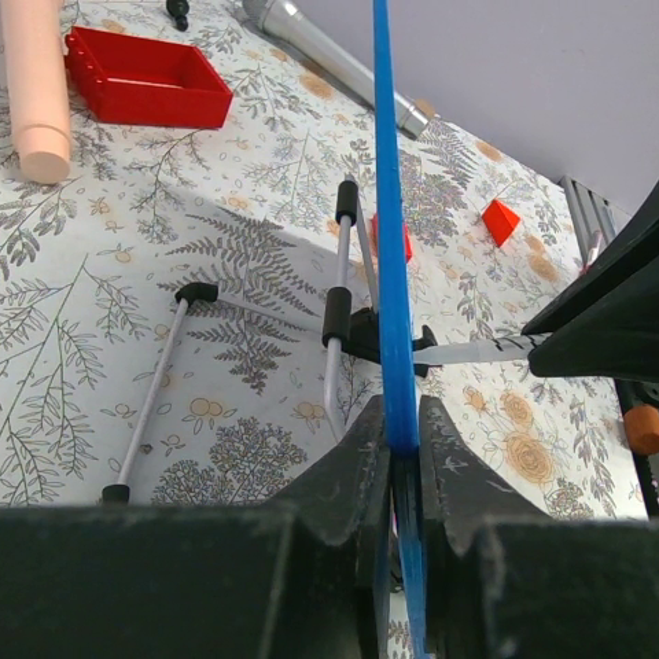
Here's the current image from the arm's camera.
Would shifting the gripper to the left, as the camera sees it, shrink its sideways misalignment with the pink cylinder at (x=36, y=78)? yes
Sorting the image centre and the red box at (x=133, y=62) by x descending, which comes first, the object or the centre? the centre
